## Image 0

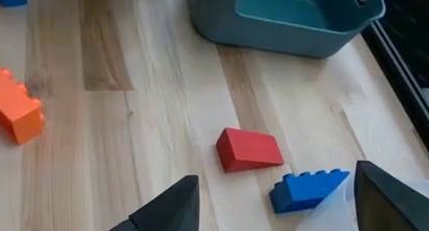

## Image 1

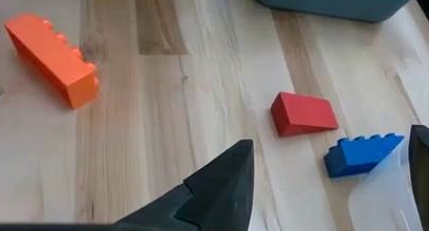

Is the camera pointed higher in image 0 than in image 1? yes
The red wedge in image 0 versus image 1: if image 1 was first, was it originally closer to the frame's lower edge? no
